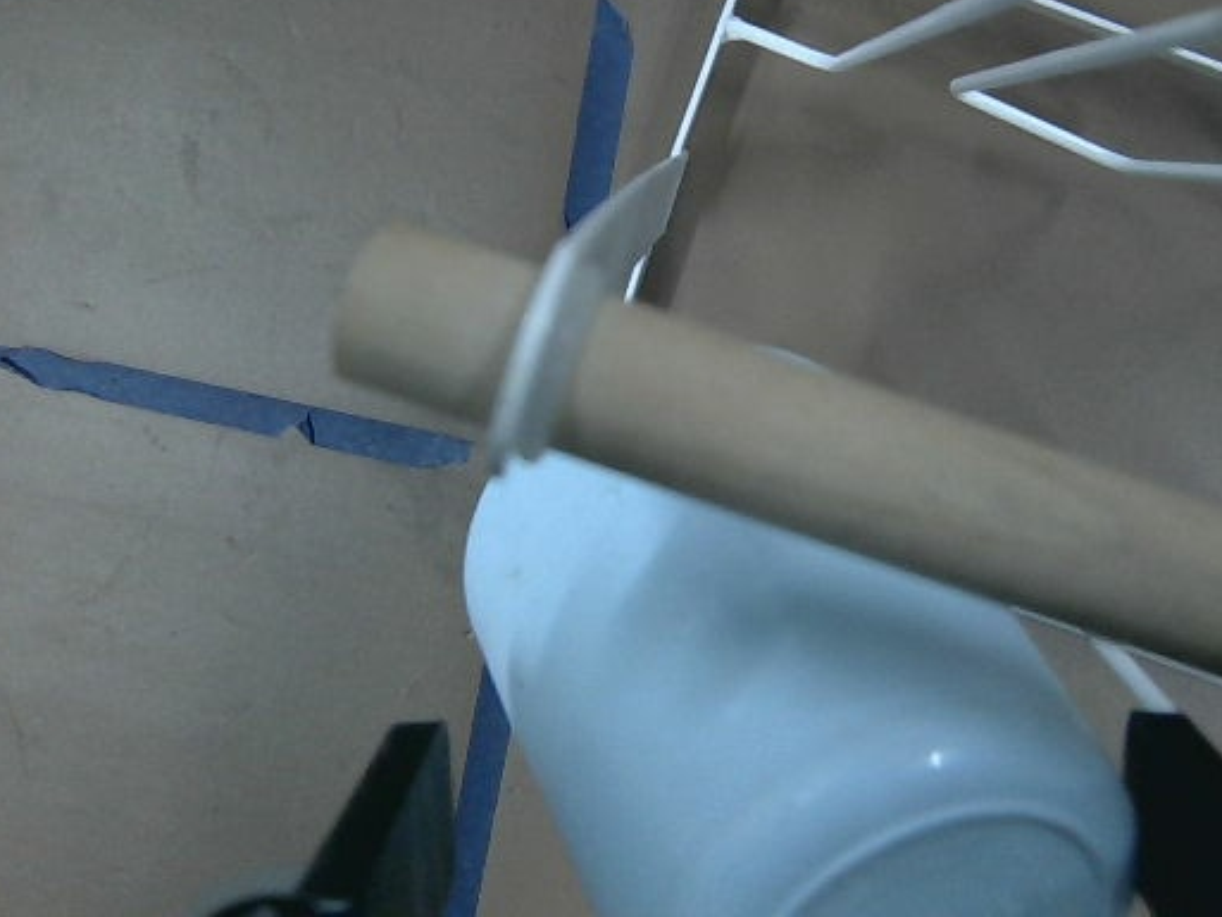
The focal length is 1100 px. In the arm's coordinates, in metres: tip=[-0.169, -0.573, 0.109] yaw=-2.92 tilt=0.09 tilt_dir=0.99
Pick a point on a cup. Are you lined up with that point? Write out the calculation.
Cup: pixel (768, 725)
Spot straight below the gripper: (778, 517)
Offset right in the picture ≈ -0.003 m
Offset up in the picture ≈ 0.025 m, ignoring height (the point only appears below the landing spot because of the viewpoint)
Picture right, in the arm's axes = (cos(yaw), sin(yaw)) = (cos(-2.92), sin(-2.92)) = (-0.976, -0.220)
Picture up, in the arm's axes = (-sin(yaw), cos(yaw)) = (0.220, -0.976)
Move = offset right * picture right + offset up * picture up = -0.003 * (-0.976, -0.220) + 0.025 * (0.220, -0.976) = (0.008, -0.024) m
Target = tip + move = (-0.169, -0.573) + (0.008, -0.024) = (-0.161, -0.597) m
Distance to move = sqrt(0.008^2 + (-0.024)^2) = 0.025 m
Lined up (within 0.02 m)? 0.025 >= 0.02, so no
